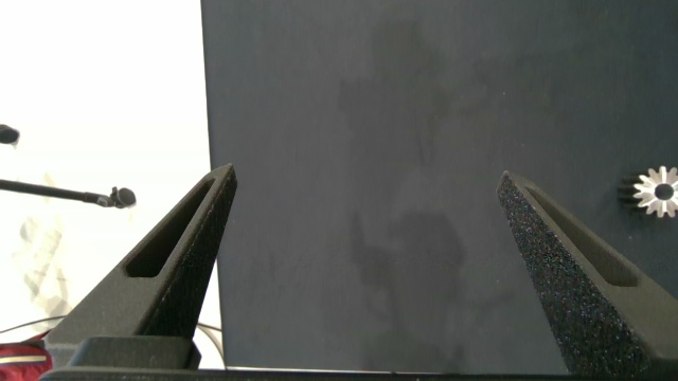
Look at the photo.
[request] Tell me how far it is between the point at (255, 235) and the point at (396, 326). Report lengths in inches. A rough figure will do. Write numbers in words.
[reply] eight inches
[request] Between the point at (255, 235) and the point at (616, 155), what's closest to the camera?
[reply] the point at (616, 155)
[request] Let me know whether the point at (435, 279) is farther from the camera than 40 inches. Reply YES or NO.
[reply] NO
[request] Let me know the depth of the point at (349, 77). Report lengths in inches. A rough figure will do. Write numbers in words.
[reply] seventeen inches
